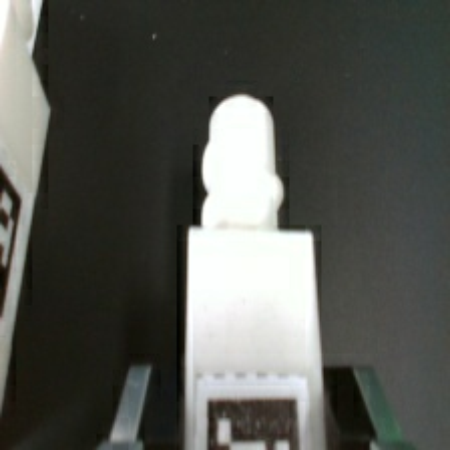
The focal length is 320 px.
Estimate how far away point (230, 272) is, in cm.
6.5
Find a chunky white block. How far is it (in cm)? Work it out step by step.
Pixel: (252, 298)
Edges: (187, 339), (318, 339)
Span in the image = 318 - 187 = 131 px
True span: about 2.6 cm
Depth = focal length * true span / span in the image = 320 * 2.6 / 131 = 6.4 cm
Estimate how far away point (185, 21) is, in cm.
12.2
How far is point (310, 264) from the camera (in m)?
0.07
